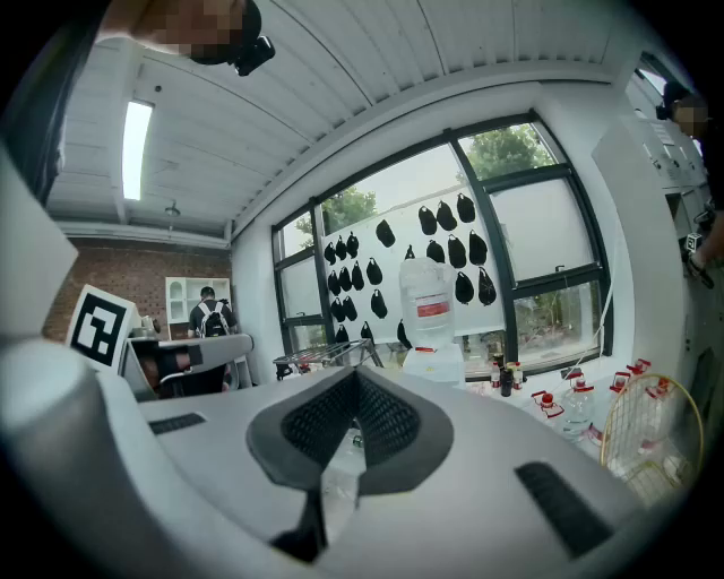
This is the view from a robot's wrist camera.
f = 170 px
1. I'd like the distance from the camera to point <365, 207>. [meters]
Roughly 1.66 meters from the viewpoint.
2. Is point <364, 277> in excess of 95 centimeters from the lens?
yes
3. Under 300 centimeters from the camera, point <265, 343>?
yes
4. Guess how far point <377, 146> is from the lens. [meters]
1.33 meters or so.
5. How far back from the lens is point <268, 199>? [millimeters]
I'd say 1907 millimeters.
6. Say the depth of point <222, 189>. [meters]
Estimated at 1.65 meters.
